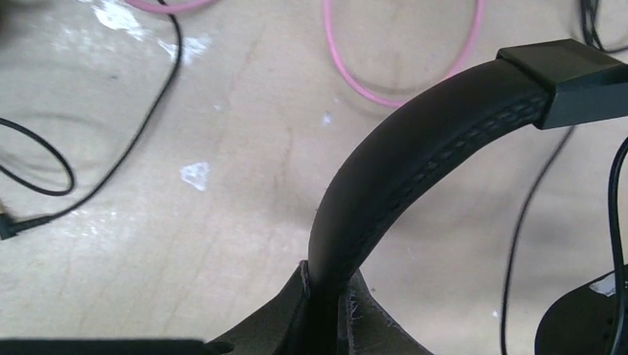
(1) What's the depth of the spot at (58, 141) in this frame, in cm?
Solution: 23.5 centimeters.
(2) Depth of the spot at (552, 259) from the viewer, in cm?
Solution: 31.8 centimeters.
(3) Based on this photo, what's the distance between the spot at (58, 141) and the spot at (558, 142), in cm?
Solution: 32.6 centimeters.
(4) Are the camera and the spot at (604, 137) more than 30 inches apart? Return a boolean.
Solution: False
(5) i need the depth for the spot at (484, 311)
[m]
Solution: 0.316 meters.
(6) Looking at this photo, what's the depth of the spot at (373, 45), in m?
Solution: 0.254 meters.
